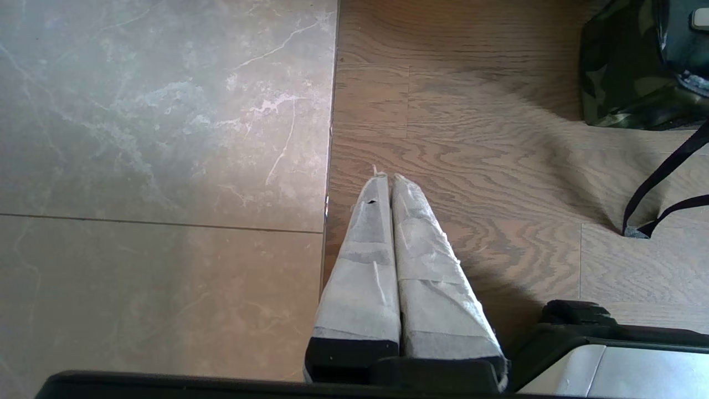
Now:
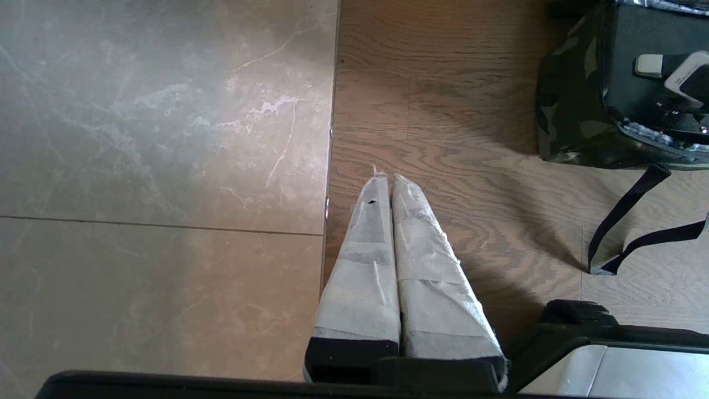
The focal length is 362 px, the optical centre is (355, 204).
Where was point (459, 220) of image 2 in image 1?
[459, 217]
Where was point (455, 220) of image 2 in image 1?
[455, 218]
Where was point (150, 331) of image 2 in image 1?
[150, 329]
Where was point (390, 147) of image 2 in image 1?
[390, 145]
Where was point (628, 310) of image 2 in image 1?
[628, 307]
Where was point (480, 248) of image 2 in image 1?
[479, 246]
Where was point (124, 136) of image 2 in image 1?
[124, 134]
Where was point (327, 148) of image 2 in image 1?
[327, 146]
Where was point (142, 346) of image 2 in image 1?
[142, 343]
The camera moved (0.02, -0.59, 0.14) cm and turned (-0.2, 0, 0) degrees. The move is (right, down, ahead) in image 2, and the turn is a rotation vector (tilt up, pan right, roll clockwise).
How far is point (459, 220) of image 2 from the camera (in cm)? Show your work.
In image 1: (459, 217)
Lens distortion: small
Without the rotation = (459, 217) rotated by (0.2, 0, 0) degrees = (459, 216)
Parallax in y = 216 - 220 = -4 px, too small to triangulate
Estimated depth: about 61.5 cm
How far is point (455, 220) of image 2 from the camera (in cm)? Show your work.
In image 1: (455, 218)
Lens distortion: small
Without the rotation = (455, 218) rotated by (0.2, 0, 0) degrees = (455, 217)
Parallax in y = 217 - 220 = -3 px, too small to triangulate
Estimated depth: about 61.5 cm
